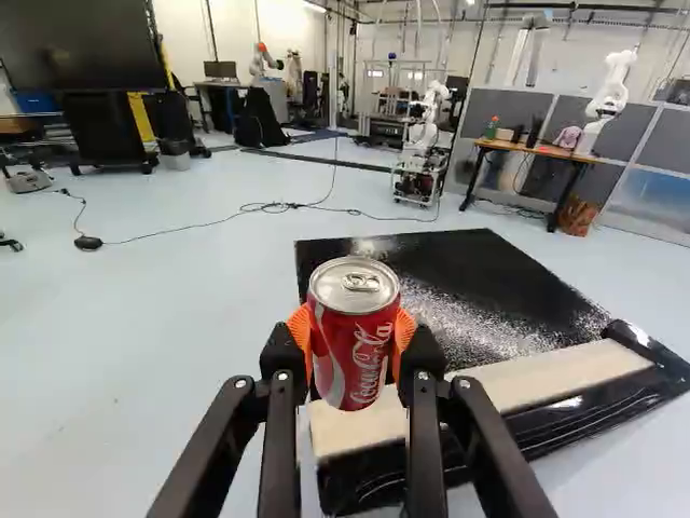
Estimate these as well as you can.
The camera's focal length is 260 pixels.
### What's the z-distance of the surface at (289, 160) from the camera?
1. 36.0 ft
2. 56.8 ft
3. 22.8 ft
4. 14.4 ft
4.

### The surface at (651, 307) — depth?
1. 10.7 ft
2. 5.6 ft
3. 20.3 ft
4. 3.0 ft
2.

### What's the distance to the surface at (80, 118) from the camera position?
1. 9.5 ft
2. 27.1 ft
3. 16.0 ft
1.

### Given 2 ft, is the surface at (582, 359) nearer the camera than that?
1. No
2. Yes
2.

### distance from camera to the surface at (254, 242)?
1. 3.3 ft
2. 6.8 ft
2.

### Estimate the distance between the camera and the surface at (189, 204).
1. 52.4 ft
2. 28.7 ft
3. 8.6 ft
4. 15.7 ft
3.

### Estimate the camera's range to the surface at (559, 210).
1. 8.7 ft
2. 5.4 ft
1.

